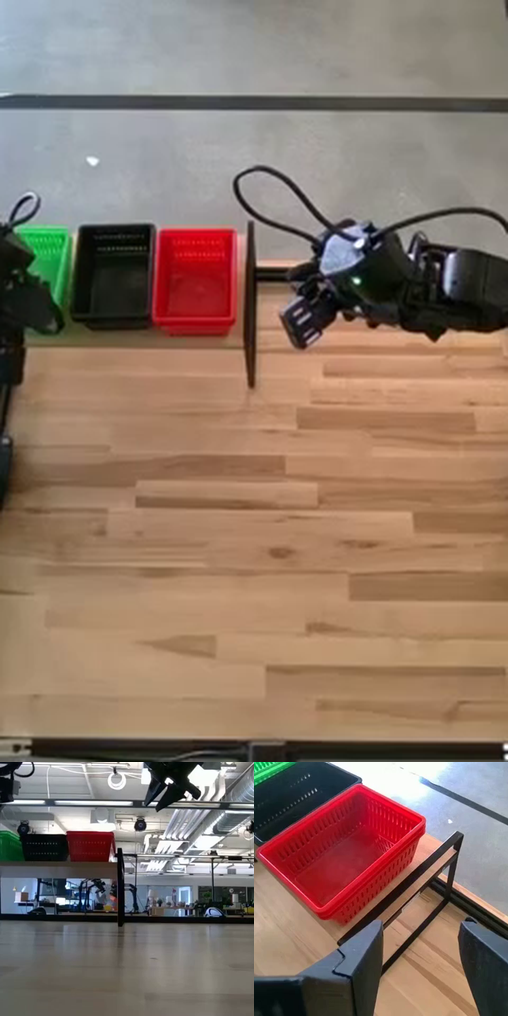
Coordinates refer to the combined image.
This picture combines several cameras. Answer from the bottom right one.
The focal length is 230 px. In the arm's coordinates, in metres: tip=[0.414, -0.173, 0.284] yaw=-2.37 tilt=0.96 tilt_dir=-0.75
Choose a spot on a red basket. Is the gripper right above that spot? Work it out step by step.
Red basket: pixel (343, 861)
Going straight down, the gripper lands at: (420, 1008)
Error right in the picture ≈ -0.096 m
Error up in the picture ≈ 0.159 m
Picture right, in the arm's axes = (cos(yaw), sin(yaw)) = (cos(-2.37), sin(-2.37)) = (-0.717, -0.697)
Picture up, in the arm's axes = (-sin(yaw), cos(yaw)) = (0.697, -0.717)
Move = error right × picture right + error up × picture up = -0.096 × (-0.717, -0.697) + 0.159 × (0.697, -0.717) = (0.180, -0.047) m
New position = tip + move = (0.414, -0.173) + (0.180, -0.047) = (0.594, -0.220) m
Length of the move = √(0.180² + (-0.047)²) = 0.186 m
Lined up (within 0.02 m)? 0.186 ≥ 0.02, so no
